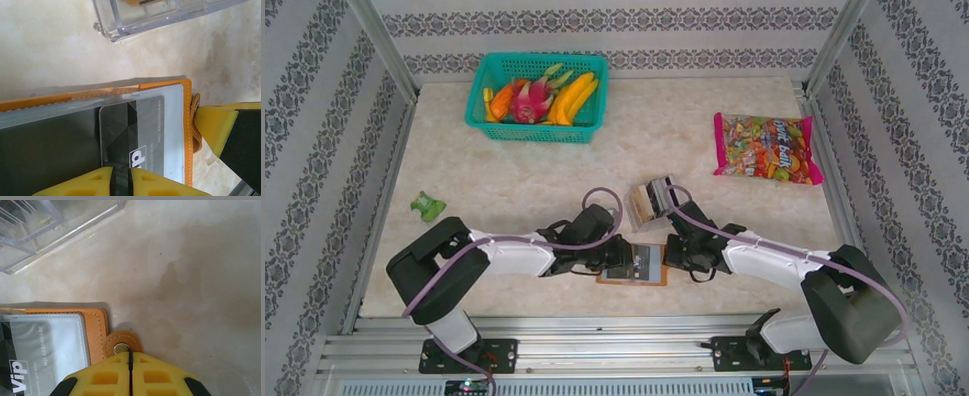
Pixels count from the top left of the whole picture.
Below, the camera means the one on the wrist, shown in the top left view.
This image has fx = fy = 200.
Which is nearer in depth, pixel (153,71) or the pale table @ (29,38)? pale table @ (29,38)
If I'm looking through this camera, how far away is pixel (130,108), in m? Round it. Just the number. 0.11
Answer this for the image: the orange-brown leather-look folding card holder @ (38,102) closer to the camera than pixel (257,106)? Yes.
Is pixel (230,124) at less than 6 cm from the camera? No.
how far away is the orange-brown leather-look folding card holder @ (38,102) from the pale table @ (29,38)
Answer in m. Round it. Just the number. 0.03
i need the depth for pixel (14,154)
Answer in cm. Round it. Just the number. 7
